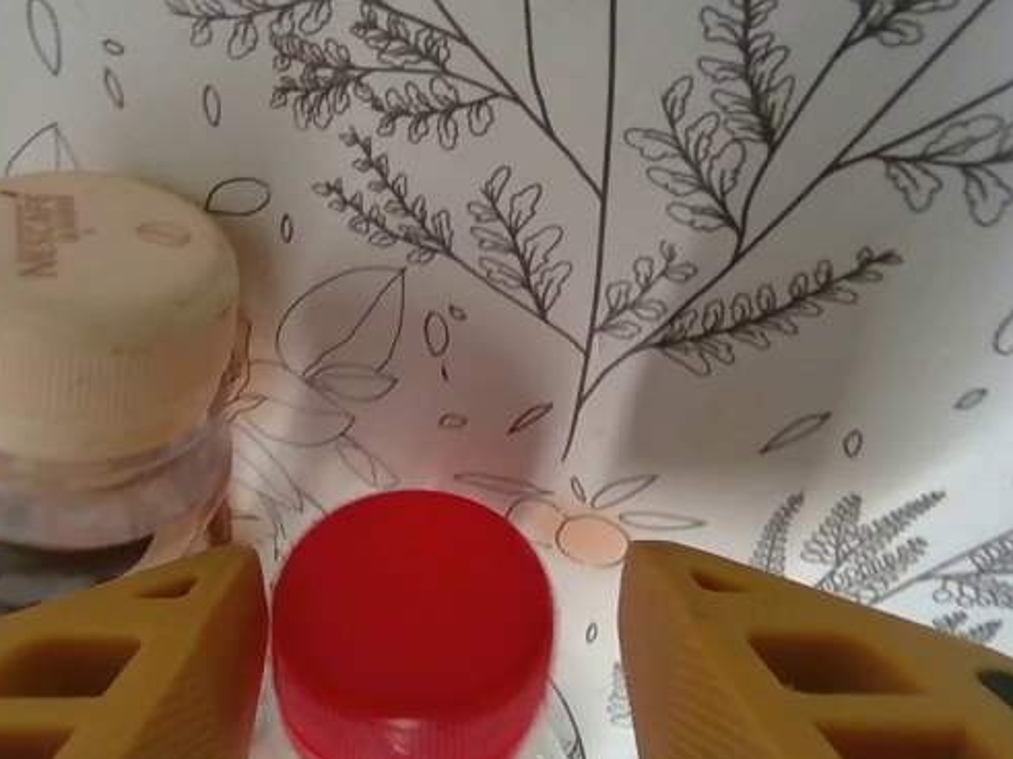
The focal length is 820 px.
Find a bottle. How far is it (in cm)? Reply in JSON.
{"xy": [69, 438], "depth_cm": 8.0}
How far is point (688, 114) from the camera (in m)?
0.074
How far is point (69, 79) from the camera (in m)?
0.094
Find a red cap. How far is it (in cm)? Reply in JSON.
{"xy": [411, 601], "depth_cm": 8.5}
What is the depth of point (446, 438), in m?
0.108
